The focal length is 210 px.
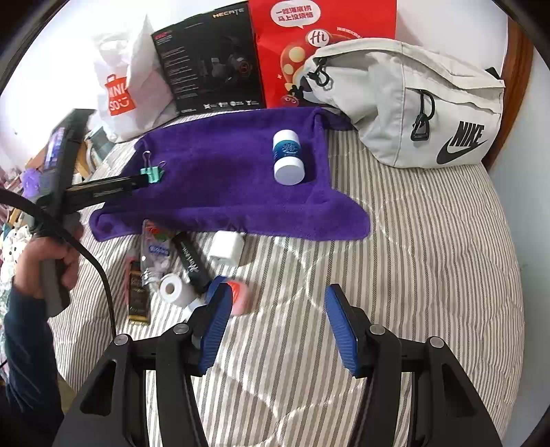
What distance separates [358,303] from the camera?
0.18 meters

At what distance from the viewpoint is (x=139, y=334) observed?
0.604 ft

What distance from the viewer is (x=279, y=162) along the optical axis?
236 mm

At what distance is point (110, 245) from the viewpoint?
0.25 metres

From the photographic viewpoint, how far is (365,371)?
61 millimetres

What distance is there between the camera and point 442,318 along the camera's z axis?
0.527 feet

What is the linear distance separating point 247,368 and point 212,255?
0.11 meters

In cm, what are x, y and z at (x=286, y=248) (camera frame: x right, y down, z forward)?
(0.8, 1.5, 22.1)

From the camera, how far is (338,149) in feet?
0.96

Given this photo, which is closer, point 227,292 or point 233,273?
point 227,292

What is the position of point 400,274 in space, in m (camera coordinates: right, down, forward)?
(0.127, 0.042, 0.192)

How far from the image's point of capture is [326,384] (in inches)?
5.90

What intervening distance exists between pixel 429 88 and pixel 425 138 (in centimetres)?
6.8

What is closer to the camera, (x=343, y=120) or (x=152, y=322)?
(x=152, y=322)

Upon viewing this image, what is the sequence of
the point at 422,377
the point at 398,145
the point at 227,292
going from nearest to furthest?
the point at 422,377, the point at 227,292, the point at 398,145

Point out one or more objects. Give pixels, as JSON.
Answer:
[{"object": "loose clutter", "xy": [179, 272]}]

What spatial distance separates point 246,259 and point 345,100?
0.23 metres

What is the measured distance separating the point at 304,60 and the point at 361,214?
26.4 centimetres
